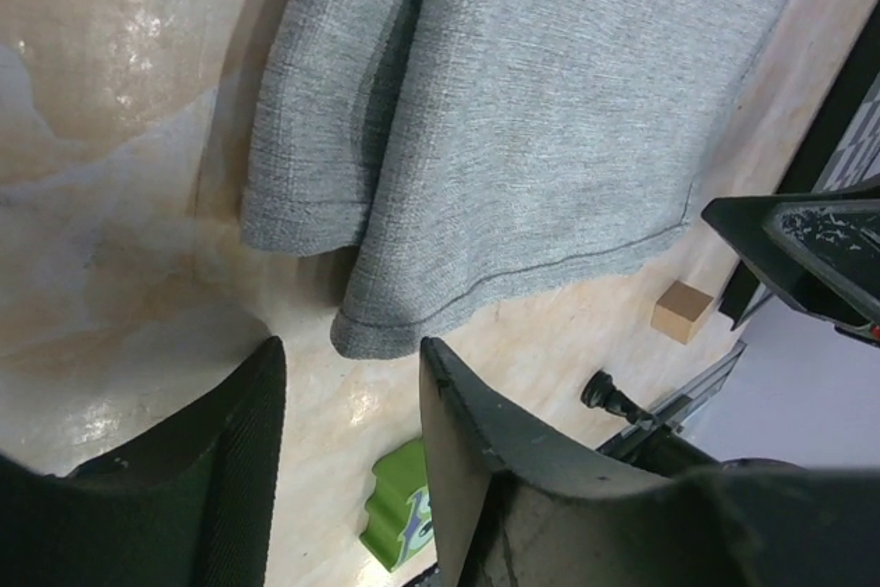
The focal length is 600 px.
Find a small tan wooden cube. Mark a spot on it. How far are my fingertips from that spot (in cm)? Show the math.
Where the fingertips would meet: at (352, 353), depth ≈ 14.9 cm
Small tan wooden cube: at (680, 310), depth ≈ 37.5 cm
Ahead = object depth − fingertip depth = 37.5 − 14.9 = 22.6 cm
Right of the fingertips ≈ 20.5 cm
Down from the fingertips ≈ 0.3 cm
Straight-line distance = √(ahead² + right² + down²) = √(22.6² + 20.5² + 0.3²) = 30.5 cm
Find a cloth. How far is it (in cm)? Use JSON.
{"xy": [504, 75], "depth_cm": 15.2}
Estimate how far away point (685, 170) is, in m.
0.28
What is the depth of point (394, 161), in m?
0.13
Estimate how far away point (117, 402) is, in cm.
12.6
